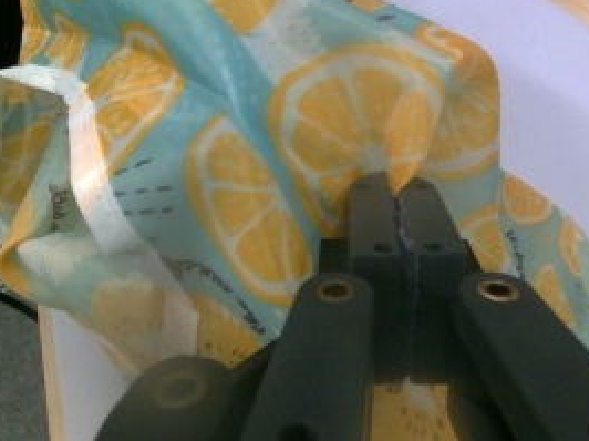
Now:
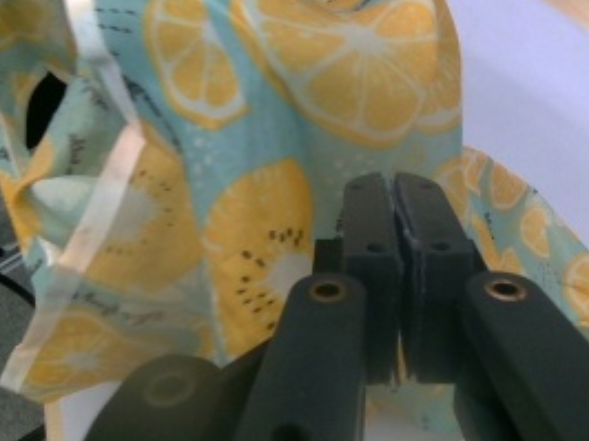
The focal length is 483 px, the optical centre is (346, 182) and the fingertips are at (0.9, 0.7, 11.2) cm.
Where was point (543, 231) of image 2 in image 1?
[575, 247]
